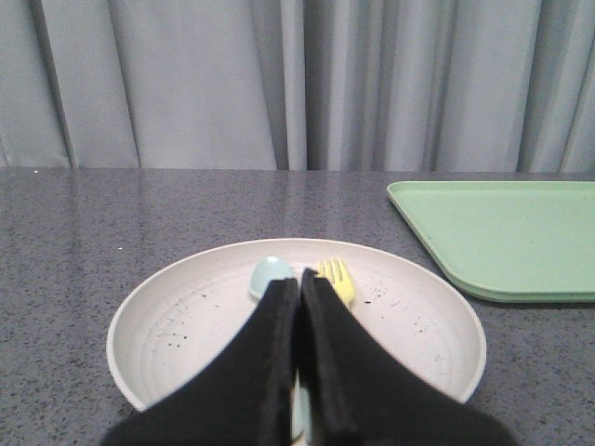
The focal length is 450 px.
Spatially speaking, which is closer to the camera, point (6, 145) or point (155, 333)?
point (155, 333)

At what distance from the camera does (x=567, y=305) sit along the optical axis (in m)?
0.320

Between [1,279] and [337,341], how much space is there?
34.6cm

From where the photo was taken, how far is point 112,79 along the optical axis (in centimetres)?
60.1

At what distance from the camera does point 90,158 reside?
641 mm

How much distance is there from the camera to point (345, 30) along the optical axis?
0.580m

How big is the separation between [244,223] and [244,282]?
13.6 cm

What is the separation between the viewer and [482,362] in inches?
8.42

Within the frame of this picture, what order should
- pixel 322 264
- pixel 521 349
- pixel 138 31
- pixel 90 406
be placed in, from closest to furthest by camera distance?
1. pixel 90 406
2. pixel 521 349
3. pixel 322 264
4. pixel 138 31

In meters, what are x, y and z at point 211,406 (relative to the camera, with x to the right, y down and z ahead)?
(-0.012, 0.028, 0.063)

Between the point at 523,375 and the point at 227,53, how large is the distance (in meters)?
0.499

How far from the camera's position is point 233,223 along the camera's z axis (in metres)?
0.458

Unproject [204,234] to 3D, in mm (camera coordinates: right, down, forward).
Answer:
(-89, 30, 431)

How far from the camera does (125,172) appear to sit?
0.636 metres

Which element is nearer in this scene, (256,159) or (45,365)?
(45,365)

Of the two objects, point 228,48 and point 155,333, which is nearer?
point 155,333

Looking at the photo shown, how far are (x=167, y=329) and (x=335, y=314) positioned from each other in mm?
206

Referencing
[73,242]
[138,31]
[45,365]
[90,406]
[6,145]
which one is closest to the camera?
[90,406]

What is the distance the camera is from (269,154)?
0.648 meters

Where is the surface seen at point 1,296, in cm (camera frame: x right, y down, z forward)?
(-20.7, 6.6, 32.0)

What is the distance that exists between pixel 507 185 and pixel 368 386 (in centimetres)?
56.3

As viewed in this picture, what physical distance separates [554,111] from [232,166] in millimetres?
456

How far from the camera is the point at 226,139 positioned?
0.639m
